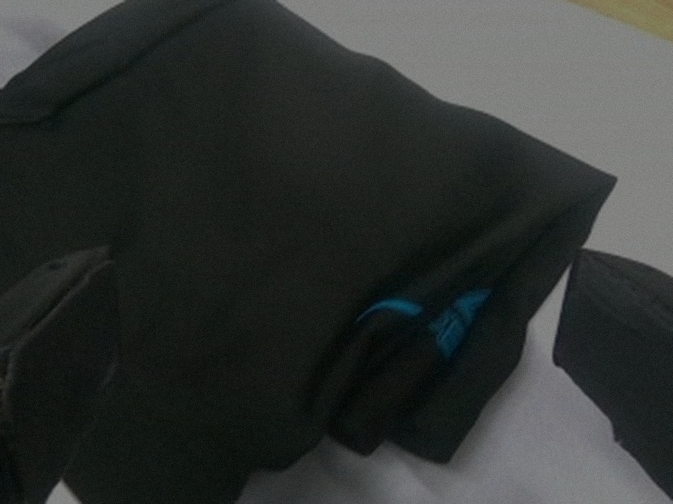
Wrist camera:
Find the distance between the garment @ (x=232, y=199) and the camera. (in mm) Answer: Looking through the camera, the garment @ (x=232, y=199) is about 183 millimeters away.
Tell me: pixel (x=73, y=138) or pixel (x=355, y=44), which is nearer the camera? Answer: Of pixel (x=73, y=138) and pixel (x=355, y=44), nearest the camera position is pixel (x=73, y=138).
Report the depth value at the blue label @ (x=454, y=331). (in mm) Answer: The distance between the camera and the blue label @ (x=454, y=331) comes out to 161 millimeters.
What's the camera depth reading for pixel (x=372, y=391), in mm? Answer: Along the camera's viewing axis, pixel (x=372, y=391) is 145 millimeters out.
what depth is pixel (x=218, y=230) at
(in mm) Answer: The picture puts pixel (x=218, y=230) at a depth of 176 millimeters.
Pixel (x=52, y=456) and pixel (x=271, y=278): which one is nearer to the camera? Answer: From the camera's viewpoint, the closer of pixel (x=52, y=456) and pixel (x=271, y=278) is pixel (x=52, y=456).
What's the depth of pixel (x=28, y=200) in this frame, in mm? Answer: Pixel (x=28, y=200) appears at a camera distance of 156 millimeters.
